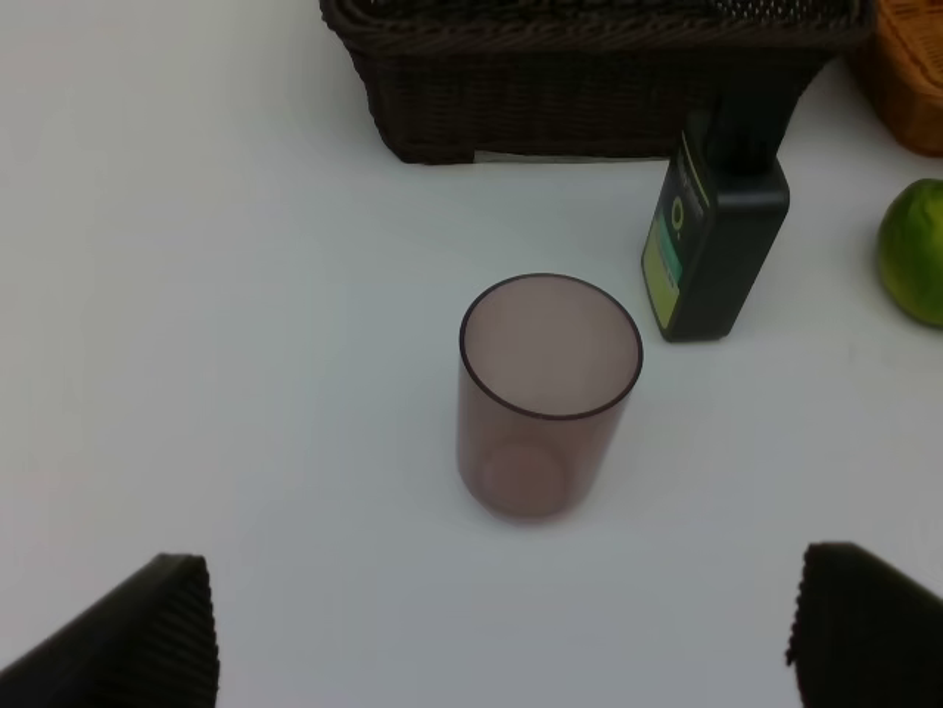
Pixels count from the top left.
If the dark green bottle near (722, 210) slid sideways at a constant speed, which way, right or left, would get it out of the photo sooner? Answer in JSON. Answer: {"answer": "right"}
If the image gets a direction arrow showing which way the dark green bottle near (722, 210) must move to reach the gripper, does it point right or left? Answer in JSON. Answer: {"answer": "left"}
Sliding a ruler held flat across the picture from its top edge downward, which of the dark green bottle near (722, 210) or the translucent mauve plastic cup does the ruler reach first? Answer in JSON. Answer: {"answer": "the dark green bottle"}
